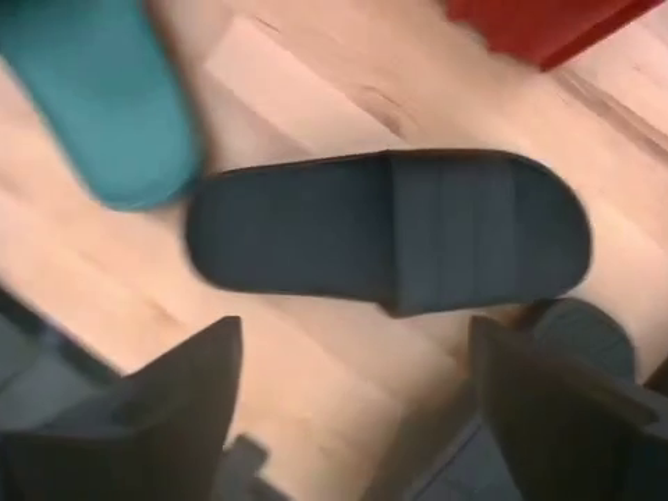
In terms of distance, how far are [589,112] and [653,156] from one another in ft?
0.158

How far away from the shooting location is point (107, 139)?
0.884 feet

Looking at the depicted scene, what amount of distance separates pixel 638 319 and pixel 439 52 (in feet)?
0.695

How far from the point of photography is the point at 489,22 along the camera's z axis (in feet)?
0.819

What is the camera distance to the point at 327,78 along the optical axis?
28.2 cm

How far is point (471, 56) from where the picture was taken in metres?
0.278

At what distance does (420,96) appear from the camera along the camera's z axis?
282 mm

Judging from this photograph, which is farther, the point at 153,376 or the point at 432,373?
the point at 432,373

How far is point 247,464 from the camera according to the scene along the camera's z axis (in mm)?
309

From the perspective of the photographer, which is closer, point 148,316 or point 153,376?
point 153,376

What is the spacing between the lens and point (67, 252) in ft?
0.984

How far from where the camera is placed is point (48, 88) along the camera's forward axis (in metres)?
0.262

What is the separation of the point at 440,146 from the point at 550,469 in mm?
232

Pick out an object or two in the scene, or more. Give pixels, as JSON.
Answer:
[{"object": "black slide", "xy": [393, 228]}]

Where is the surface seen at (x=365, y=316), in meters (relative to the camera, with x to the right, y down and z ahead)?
(0.021, 0.044, 0.300)

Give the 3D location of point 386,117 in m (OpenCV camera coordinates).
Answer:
(0.033, -0.083, 0.283)
